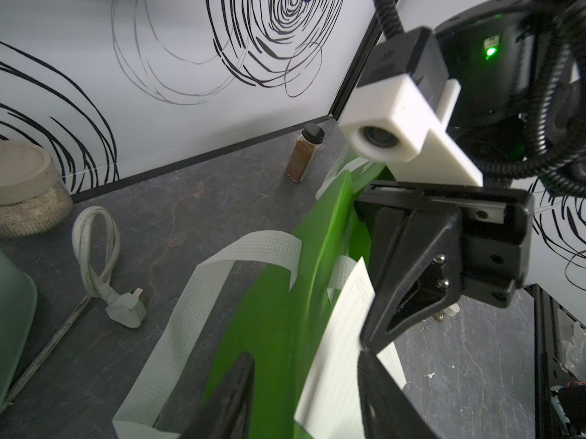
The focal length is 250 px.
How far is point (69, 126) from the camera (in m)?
0.311
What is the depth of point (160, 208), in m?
0.373
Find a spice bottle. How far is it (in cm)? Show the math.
Location: (309, 143)
Endpoints: (290, 177), (318, 126)
Apparent span = √((318 − 290)² + (177 − 126)²) = 58 px
Real span ≈ 11.2 cm
Distance = focal length × real span ÷ apparent span = 250 × 11.2 ÷ 58 = 48.3 cm
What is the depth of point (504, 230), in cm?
13.6
